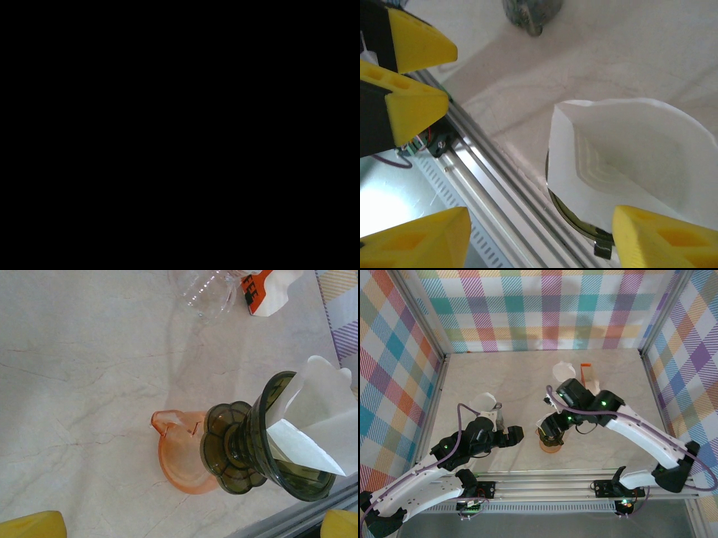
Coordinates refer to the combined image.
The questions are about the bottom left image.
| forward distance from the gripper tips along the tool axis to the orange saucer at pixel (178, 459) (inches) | 7.6 |
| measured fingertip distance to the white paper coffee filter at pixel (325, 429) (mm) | 170 |
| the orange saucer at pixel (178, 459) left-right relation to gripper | left |
